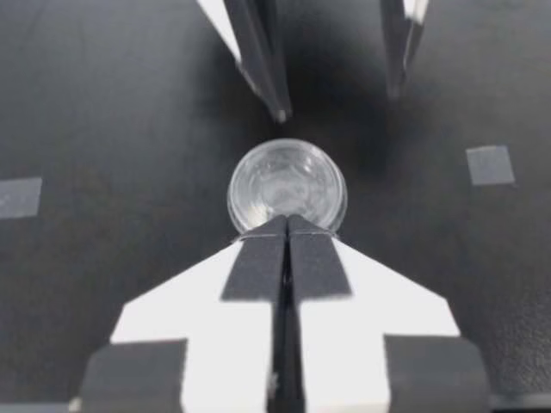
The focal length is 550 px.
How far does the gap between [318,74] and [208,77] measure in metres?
0.053

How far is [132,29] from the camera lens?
280 mm

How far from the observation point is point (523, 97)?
0.250 meters

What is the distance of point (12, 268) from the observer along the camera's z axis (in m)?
0.236

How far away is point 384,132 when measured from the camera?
9.76 inches

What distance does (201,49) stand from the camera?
27.2 centimetres

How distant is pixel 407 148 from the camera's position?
24.4cm

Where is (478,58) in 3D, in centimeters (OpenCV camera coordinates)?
(8.8, -6.9, 25.9)

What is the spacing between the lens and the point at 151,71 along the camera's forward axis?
10.60 inches

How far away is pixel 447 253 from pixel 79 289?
153 millimetres

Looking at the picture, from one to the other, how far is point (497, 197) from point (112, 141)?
17.4 centimetres

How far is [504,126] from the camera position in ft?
0.804

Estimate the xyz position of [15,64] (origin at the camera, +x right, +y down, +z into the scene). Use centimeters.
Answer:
(-14.0, -7.0, 27.7)

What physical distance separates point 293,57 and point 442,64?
71 mm
